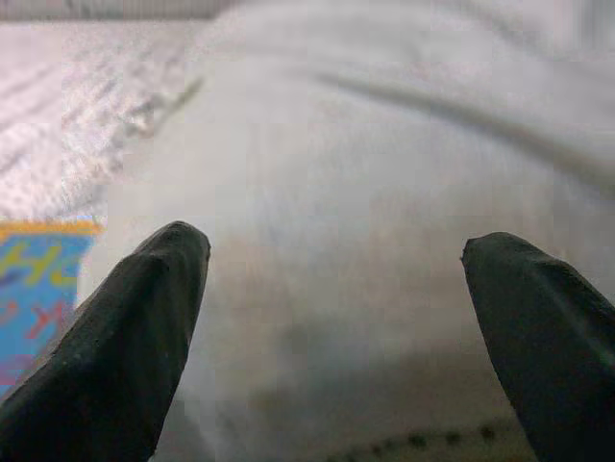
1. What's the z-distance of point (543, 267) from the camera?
7.5 centimeters
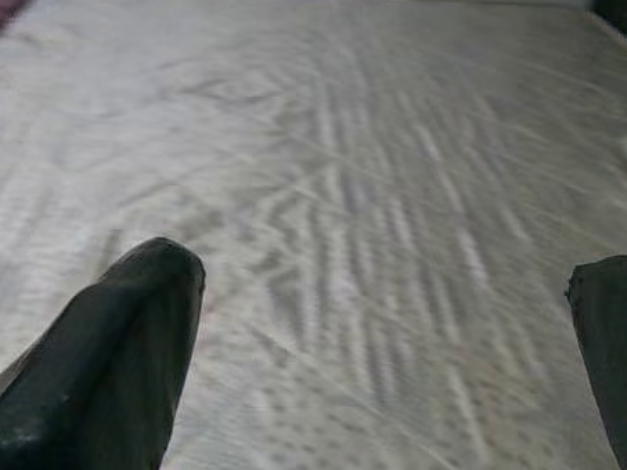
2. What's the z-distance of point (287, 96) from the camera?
87.3 centimeters
